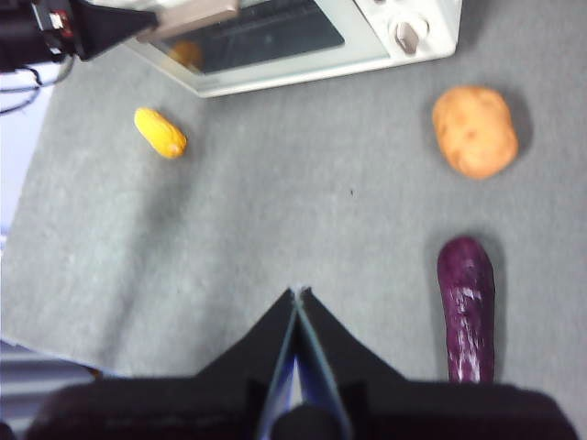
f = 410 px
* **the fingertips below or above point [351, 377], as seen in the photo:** above
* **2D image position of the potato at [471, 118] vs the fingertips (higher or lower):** higher
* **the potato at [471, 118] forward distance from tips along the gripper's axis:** 246 millimetres
